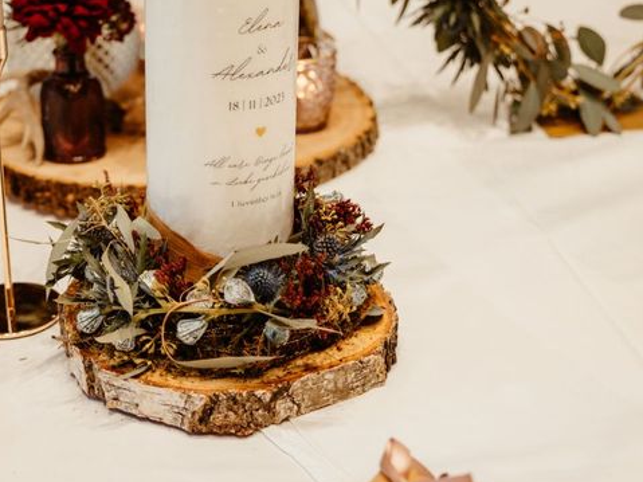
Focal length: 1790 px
Q1. Can you estimate how long the large wooden log slice with bark located at (240,392) is? Roughly is fine. Reply in plain English.
A1. Roughly 7 inches at its longest.

Q2. Distance of the wooden tree slice located at (129,156) from the lens? Roughly is fine. Reply in plain English.
A2. Somewhere near 55 inches.

